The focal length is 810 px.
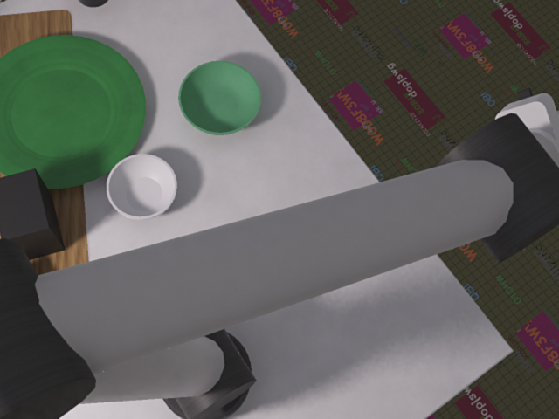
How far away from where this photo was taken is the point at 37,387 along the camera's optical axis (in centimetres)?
42.3

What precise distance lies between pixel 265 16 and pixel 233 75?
86.9 centimetres

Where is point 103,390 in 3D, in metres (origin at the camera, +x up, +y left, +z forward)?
(-0.128, 0.124, 0.574)

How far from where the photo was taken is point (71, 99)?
112.8 centimetres

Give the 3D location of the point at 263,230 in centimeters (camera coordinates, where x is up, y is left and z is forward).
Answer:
(-1.4, 1.1, 53.8)

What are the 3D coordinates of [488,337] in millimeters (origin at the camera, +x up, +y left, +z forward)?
(-166, -272, 1047)

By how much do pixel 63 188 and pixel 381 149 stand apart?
3.102ft

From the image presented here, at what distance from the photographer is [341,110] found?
188.5 centimetres

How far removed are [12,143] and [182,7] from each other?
1.034 feet

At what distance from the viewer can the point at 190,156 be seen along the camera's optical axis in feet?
3.652

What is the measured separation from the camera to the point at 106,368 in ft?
1.588

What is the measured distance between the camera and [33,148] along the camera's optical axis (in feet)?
3.611

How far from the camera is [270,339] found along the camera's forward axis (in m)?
1.034

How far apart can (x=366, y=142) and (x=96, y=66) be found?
0.853 meters

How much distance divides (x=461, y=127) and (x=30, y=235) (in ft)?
3.883

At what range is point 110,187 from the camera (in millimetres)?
1065

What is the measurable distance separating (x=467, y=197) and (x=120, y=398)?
311 mm

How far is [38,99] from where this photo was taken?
1126 millimetres
